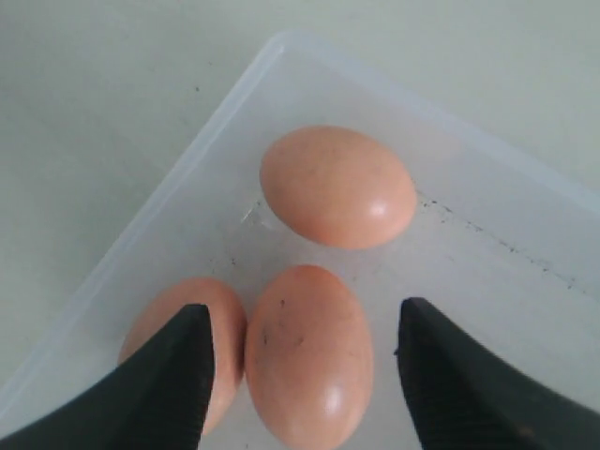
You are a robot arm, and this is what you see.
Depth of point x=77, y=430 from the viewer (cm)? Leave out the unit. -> 6.6
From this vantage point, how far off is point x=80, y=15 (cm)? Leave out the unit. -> 24.7
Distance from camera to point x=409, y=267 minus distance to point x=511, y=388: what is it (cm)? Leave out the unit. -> 11.2
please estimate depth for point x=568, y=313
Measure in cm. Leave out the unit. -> 17.5
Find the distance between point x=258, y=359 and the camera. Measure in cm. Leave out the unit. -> 14.6
